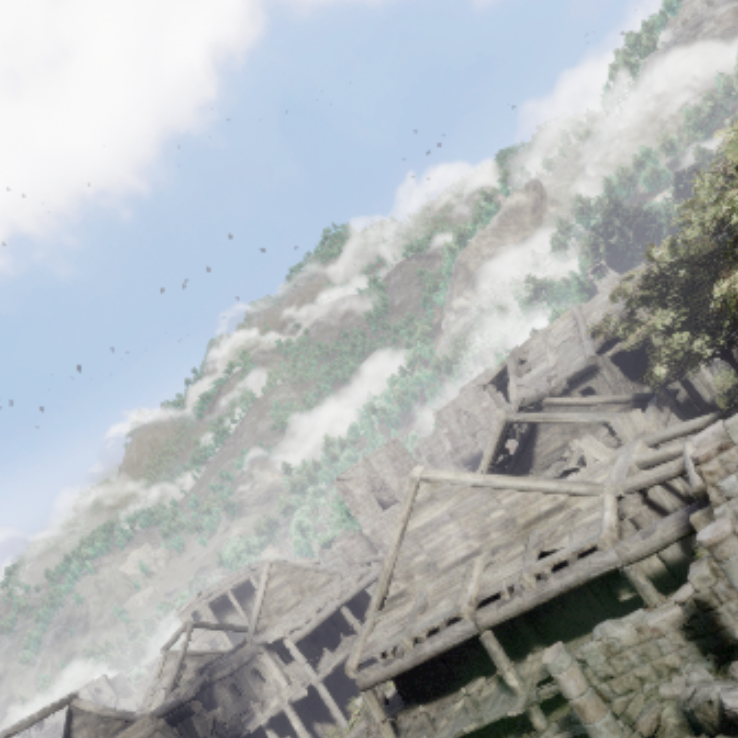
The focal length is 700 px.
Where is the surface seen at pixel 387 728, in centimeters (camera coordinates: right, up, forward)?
(55, -1057, 1942)

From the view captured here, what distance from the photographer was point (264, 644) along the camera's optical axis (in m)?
34.8

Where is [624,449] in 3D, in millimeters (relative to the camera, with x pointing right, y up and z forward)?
(8036, -2677, 22205)

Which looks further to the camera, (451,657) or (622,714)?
(451,657)

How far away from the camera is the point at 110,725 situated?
96.7 ft

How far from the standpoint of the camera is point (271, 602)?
37.2m

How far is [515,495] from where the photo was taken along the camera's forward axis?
19.6 metres

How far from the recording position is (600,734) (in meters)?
11.7

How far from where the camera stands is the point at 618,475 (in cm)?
1940

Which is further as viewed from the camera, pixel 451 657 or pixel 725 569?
pixel 451 657

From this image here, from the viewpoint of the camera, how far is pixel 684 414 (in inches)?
1199

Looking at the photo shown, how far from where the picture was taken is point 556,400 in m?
32.7

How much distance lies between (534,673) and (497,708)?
54.2 inches

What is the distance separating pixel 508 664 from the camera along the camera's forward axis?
17.5 metres

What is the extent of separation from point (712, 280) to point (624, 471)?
10429 mm

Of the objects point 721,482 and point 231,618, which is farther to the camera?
point 231,618

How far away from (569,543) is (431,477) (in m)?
4.61

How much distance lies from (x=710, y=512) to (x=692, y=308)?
14.7 m

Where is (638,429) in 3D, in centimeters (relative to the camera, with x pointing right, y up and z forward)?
(890, -217, 2349)

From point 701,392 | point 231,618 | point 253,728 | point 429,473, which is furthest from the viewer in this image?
point 231,618

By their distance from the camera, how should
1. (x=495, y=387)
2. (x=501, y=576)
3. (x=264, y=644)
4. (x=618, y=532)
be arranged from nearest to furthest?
1. (x=618, y=532)
2. (x=501, y=576)
3. (x=264, y=644)
4. (x=495, y=387)

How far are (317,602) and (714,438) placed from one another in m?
28.0

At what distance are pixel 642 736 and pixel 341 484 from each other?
42.8 meters
